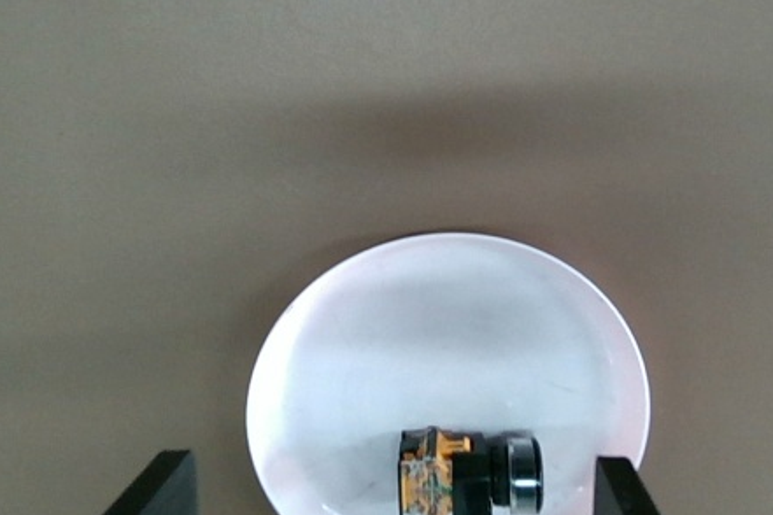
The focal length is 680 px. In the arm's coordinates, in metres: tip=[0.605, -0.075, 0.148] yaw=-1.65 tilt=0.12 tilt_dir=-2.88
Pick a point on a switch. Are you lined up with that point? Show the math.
Switch: pixel (463, 475)
Spot straight below the gripper: (406, 285)
Offset right in the image ≈ 0.024 m
Offset up in the image ≈ -0.083 m
Image right, in the arm's axes = (cos(yaw), sin(yaw)) = (cos(-1.65), sin(-1.65)) = (-0.079, -0.997)
Image up, in the arm's axes = (-sin(yaw), cos(yaw)) = (0.997, -0.079)
Move = offset right · image right + offset up · image up = 0.024 · (-0.079, -0.997) + (-0.083) · (0.997, -0.079) = (-0.085, -0.017) m
New position = tip + move = (0.605, -0.075) + (-0.085, -0.017) = (0.520, -0.092) m
Length of the move = √((-0.085)² + (-0.017)²) = 0.087 m
Lined up (within 0.02 m)? 0.087 ≥ 0.02, so no
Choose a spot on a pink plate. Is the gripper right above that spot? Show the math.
Pink plate: pixel (442, 330)
Spot straight below the gripper: (406, 285)
Offset right in the image ≈ 0.016 m
Offset up in the image ≈ -0.024 m
Image right, in the arm's axes = (cos(yaw), sin(yaw)) = (cos(-1.65), sin(-1.65)) = (-0.079, -0.997)
Image up, in the arm's axes = (-sin(yaw), cos(yaw)) = (0.997, -0.079)
Move = offset right · image right + offset up · image up = 0.016 · (-0.079, -0.997) + (-0.024) · (0.997, -0.079) = (-0.025, -0.014) m
New position = tip + move = (0.605, -0.075) + (-0.025, -0.014) = (0.580, -0.089) m
Length of the move = √((-0.025)² + (-0.014)²) = 0.029 m
Lined up (within 0.02 m)? 0.029 ≥ 0.02, so no
